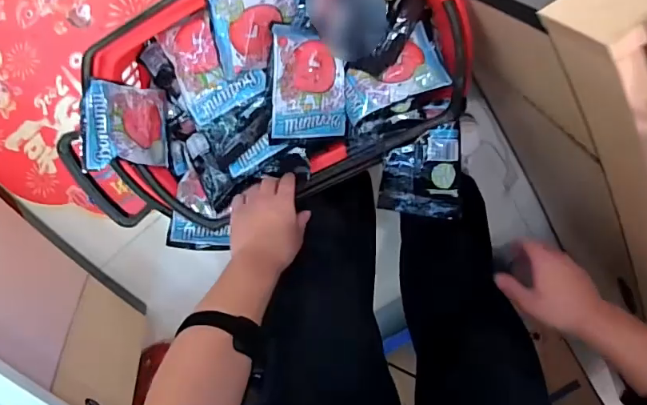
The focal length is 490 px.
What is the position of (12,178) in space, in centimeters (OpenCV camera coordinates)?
(-70.7, -6.2, 95.5)

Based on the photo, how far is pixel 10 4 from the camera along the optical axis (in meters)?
0.750

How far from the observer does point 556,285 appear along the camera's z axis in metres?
0.445

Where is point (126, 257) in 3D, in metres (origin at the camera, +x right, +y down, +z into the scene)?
(-0.488, 0.131, 1.142)

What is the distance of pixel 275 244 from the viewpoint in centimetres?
51.5

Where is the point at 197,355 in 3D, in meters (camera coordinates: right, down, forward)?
(-0.098, 0.117, 0.357)

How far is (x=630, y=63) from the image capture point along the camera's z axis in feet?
0.905

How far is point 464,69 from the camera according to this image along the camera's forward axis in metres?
0.586

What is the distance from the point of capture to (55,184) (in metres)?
0.971

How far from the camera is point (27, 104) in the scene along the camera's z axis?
0.870 metres

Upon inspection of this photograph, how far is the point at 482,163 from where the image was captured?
1.042 m

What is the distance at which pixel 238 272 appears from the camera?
1.572ft
